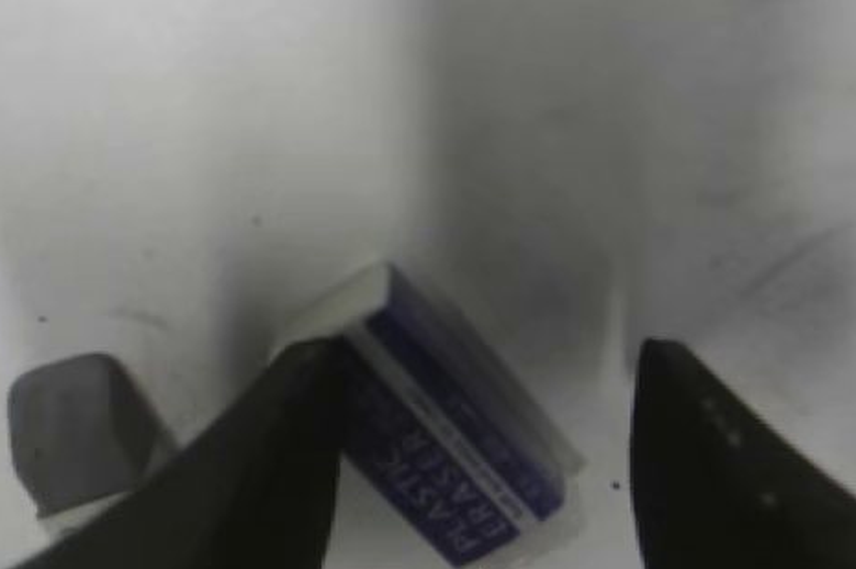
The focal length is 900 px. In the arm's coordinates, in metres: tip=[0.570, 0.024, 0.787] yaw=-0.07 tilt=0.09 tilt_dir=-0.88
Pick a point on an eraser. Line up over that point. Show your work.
Eraser: at (452, 446)
Where the gripper would land: (478, 403)
Offset right in the image ≈ -0.004 m
Offset up in the image ≈ -0.007 m
Image right, in the arm's axes = (cos(yaw), sin(yaw)) = (cos(-0.07), sin(-0.07)) = (0.998, -0.070)
Image up, in the arm's axes = (-sin(yaw), cos(yaw)) = (0.070, 0.998)
Move = offset right × image right + offset up × image up = -0.004 × (0.998, -0.070) + (-0.007) × (0.070, 0.998) = (-0.004, -0.007) m
Goal = tip + move = (0.570, 0.024) + (-0.004, -0.007) = (0.566, 0.017) m
Length of the move = √((-0.004)² + (-0.007)²) = 0.008 m
Lined up before moving (within 0.02 m)? 0.008 < 0.02, so yes
